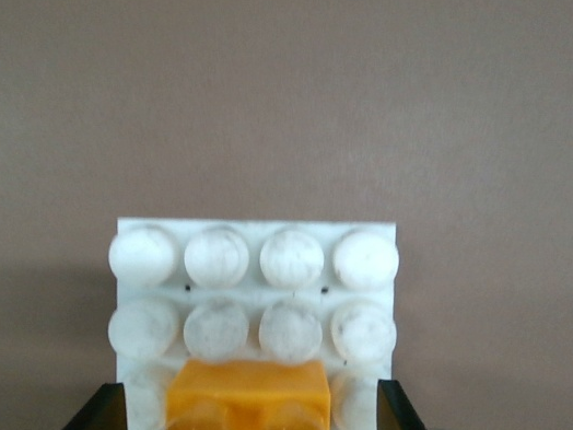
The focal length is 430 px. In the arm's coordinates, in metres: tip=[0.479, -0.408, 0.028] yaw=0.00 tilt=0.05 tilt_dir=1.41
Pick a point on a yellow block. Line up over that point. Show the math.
Yellow block: pixel (249, 422)
Where the gripper would land: (253, 389)
Error right in the picture ≈ -0.001 m
Error up in the picture ≈ -0.007 m
Picture right, in the arm's axes = (cos(yaw), sin(yaw)) = (cos(0.00), sin(0.00)) = (1.000, 0.000)
Picture up, in the arm's axes = (-sin(yaw), cos(yaw)) = (0.000, 1.000)
Move = error right * picture right + error up * picture up = -0.001 * (1.000, 0.000) + (-0.007) * (0.000, 1.000) = (-0.001, -0.007) m
New position = tip + move = (0.479, -0.408) + (-0.001, -0.007) = (0.478, -0.415) m
Distance to move = sqrt((-0.001)^2 + (-0.007)^2) = 0.007 m
Lined up before moving (within 0.02 m)? 0.007 < 0.02, so yes
